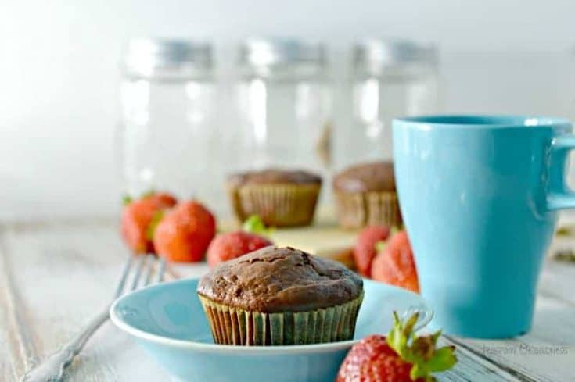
Prompt: open gripper how much for the glass mason jar at 168,120? A rough figure will do. Don't use digits.
Response: Eighty millimetres

Prompt: Which one is less deep in the scene, the glass mason jar at 168,120 or the green paper muffin liner at 282,324?
Response: The green paper muffin liner

Prompt: How far is it from the chocolate muffin at 280,299 over to the glass mason jar at 168,120? A rough figure will do. Don't use digits.
Response: Five hundred eighty-one millimetres

Prompt: What's the straight distance from the cracked muffin crust at 281,282 over to the green paper muffin liner at 282,324? A rough figure will do. Don't use digits.
Response: Twenty millimetres

Prompt: Longest side of the chocolate muffin at 280,299 — how long? A rough figure will do. Don't use digits.
Response: Seventy-eight millimetres

